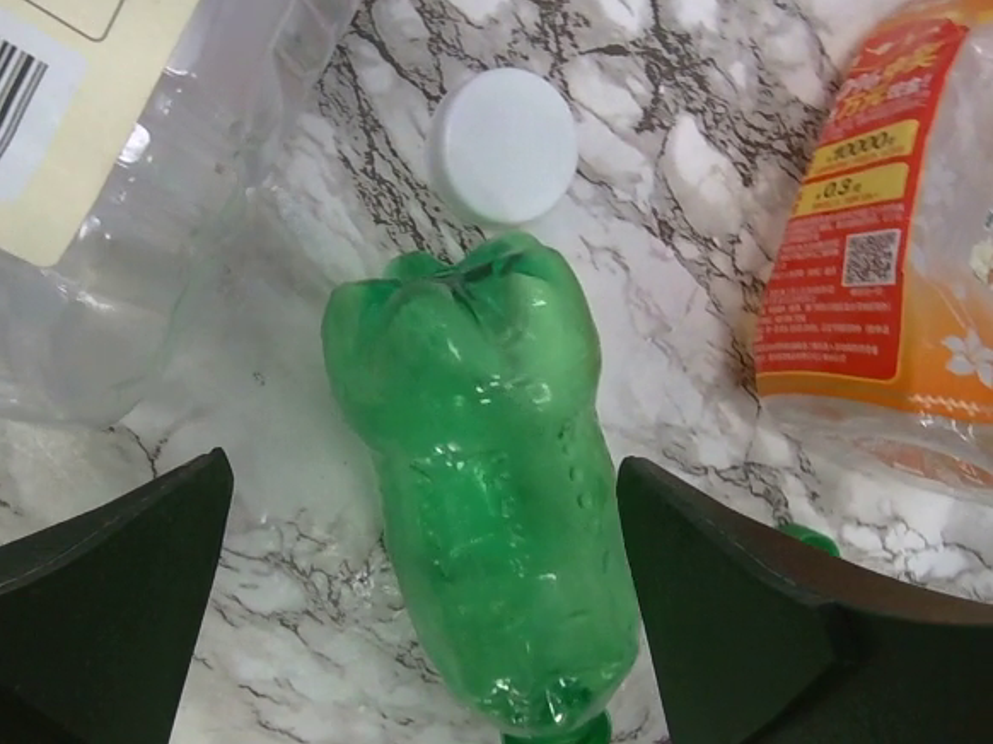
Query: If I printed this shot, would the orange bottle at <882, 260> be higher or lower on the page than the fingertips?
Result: higher
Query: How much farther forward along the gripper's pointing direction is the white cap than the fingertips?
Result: 0.076 m
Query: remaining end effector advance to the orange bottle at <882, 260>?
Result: 0.053 m
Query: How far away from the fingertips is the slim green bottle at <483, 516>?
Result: 0.017 m
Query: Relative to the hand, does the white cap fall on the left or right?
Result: right
